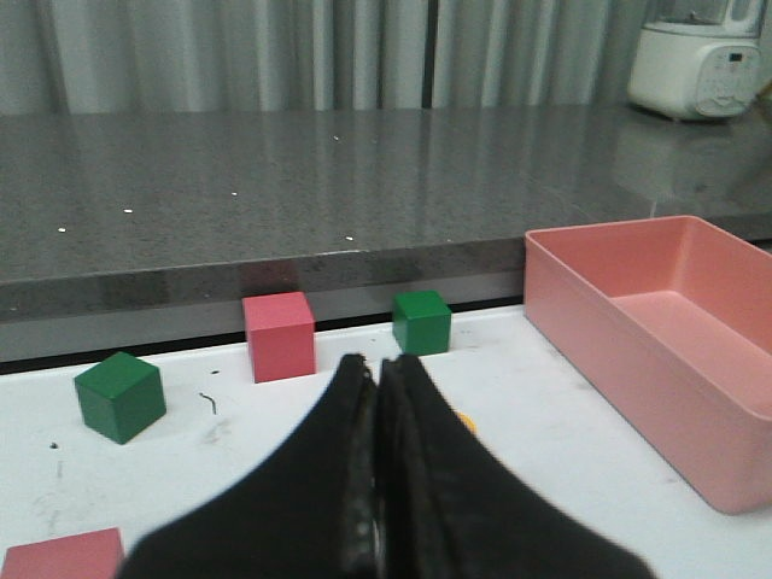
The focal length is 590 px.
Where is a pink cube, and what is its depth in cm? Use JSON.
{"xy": [280, 319], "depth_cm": 55.6}
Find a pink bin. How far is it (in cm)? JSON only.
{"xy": [655, 306], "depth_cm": 73.0}
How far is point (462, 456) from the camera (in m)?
0.081
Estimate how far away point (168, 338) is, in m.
0.602
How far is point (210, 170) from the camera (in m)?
0.824
